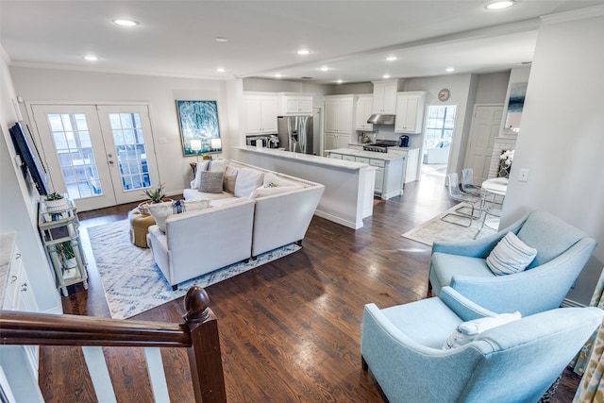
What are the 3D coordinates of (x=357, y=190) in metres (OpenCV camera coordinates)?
(0.85, -0.17, 4.35)

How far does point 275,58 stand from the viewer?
14.3 ft

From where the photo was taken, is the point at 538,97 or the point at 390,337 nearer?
the point at 390,337

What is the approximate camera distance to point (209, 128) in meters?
6.74

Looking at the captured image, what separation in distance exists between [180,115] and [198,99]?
1.90 feet

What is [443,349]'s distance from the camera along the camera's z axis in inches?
61.0

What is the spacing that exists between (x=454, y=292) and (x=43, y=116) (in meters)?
6.49

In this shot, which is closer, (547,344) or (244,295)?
(547,344)

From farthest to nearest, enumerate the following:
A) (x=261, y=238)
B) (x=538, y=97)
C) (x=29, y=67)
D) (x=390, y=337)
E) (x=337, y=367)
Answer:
1. (x=29, y=67)
2. (x=261, y=238)
3. (x=538, y=97)
4. (x=337, y=367)
5. (x=390, y=337)

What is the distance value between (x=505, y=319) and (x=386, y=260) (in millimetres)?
2127

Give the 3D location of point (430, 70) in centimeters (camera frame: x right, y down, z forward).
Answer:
(261, -266, 573)

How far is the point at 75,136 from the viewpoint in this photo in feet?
17.0

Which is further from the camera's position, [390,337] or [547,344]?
[390,337]

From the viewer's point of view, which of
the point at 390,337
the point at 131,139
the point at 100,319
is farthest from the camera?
the point at 131,139

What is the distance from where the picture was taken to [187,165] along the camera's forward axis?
6.60 meters

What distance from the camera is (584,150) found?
241cm

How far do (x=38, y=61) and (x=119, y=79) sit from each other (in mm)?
1141

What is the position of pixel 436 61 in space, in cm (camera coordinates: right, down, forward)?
(223, -231, 468)

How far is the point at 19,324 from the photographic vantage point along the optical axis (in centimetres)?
56

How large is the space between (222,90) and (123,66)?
2.11 metres

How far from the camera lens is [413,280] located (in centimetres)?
320

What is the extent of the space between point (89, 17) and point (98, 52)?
5.79ft

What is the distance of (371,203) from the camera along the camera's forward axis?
5102 mm
